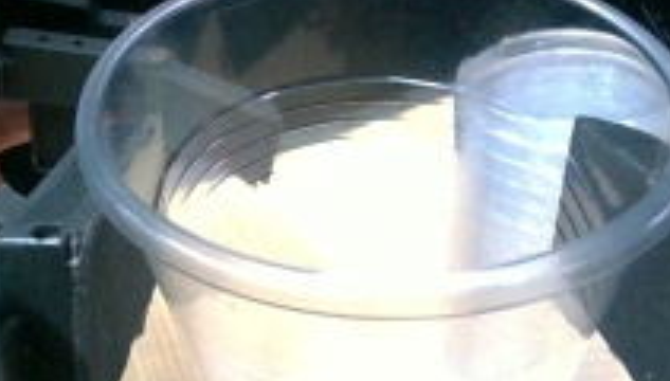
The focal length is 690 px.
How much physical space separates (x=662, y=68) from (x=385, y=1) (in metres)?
0.035

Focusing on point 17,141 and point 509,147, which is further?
point 17,141

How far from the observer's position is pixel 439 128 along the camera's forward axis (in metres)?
0.100

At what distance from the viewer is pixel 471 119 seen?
0.318 feet

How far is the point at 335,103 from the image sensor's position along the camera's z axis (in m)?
0.096

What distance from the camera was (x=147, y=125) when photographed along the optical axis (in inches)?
3.02

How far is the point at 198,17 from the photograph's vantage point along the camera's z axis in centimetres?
8.1

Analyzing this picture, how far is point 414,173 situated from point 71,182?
0.171 feet

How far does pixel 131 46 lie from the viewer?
0.074m

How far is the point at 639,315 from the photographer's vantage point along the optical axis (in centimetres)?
8.4

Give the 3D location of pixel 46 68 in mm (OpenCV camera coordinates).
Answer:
(-84, -35, 193)

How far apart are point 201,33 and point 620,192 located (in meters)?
0.051

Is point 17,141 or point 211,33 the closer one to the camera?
point 211,33

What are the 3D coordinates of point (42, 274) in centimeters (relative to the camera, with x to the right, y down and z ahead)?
(-2.7, 0.8, 6.3)

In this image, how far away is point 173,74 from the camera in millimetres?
79

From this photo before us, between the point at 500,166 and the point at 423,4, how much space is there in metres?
0.025

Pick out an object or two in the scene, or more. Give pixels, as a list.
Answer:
- single clear cup [385,233]

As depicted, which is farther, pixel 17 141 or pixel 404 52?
pixel 17 141
